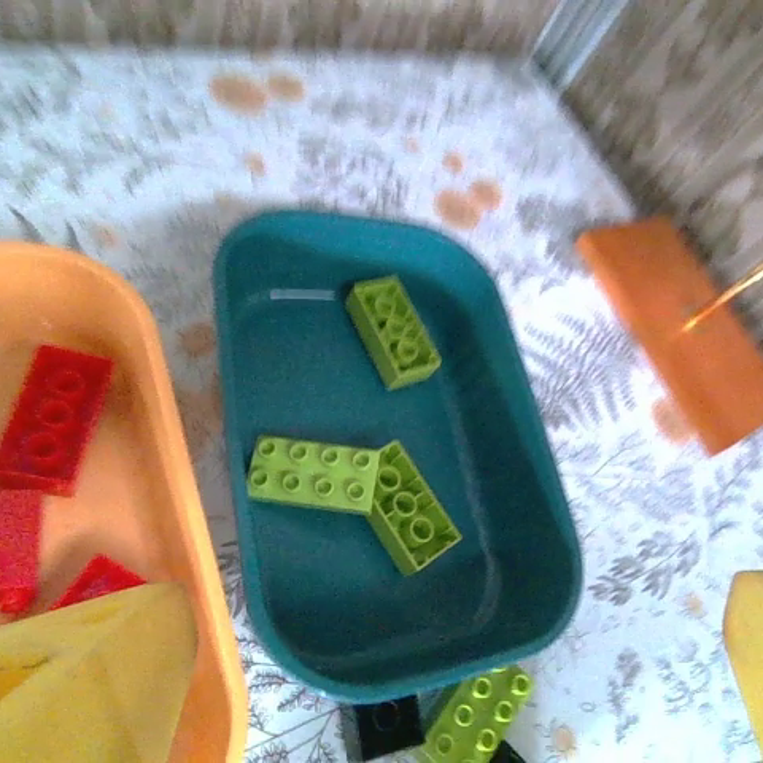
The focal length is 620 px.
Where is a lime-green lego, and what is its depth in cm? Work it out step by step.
Position in the image: (395, 334)
Endpoints: (367, 281), (417, 382)
Apparent span = √((417 − 367)² + (382 − 281)²) = 113 px
True span ≈ 7.0 cm
Distance from the camera = focal length × true span ÷ apparent span = 620 × 7.0 ÷ 113 = 38.4 cm
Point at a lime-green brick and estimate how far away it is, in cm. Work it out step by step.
Position in the image: (412, 523)
Endpoints: (373, 527), (429, 491)
Apparent span = √((429 − 373)² + (527 − 491)²) = 67 px
True span ≈ 3.6 cm
Distance from the camera = focal length × true span ÷ apparent span = 620 × 3.6 ÷ 67 = 33.3 cm
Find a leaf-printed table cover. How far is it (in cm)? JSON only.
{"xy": [126, 158], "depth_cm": 38.0}
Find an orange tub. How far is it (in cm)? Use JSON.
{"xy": [5, 298], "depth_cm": 27.2}
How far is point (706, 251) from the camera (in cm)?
63.0
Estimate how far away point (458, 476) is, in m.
0.375
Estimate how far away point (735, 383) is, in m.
0.523
